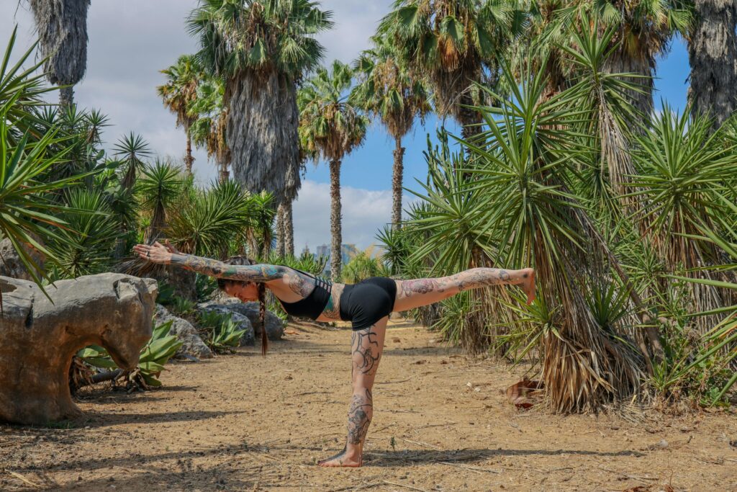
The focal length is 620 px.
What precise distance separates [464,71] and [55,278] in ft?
39.5

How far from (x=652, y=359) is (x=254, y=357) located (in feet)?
22.8

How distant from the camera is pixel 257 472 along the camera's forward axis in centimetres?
404

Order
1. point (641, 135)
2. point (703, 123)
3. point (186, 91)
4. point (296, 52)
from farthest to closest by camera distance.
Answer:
1. point (186, 91)
2. point (296, 52)
3. point (641, 135)
4. point (703, 123)

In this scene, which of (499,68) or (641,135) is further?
(499,68)

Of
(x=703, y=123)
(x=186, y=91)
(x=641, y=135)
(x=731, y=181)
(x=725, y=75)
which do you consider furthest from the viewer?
(x=186, y=91)

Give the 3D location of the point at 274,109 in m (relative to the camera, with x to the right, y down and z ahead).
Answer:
(-3.32, -4.83, 22.02)

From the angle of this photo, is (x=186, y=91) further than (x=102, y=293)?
Yes

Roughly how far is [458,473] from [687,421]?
2.56 m

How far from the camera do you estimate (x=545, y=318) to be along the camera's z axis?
566 cm

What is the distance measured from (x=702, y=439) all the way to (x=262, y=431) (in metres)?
3.61

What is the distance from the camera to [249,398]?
7.01 meters

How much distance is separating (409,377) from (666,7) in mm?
12801

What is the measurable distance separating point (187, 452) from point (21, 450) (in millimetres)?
1132

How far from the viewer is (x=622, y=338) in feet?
19.7

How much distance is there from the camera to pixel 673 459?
176 inches

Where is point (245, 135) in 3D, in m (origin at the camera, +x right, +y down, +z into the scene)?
(-4.39, -3.94, 22.31)

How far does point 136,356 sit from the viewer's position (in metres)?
5.64

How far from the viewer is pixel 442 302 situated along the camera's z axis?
1193cm

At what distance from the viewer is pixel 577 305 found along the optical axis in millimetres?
5559

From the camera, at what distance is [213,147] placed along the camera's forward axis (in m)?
30.2

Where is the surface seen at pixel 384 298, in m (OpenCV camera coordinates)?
(0.11, 0.36, 4.24)
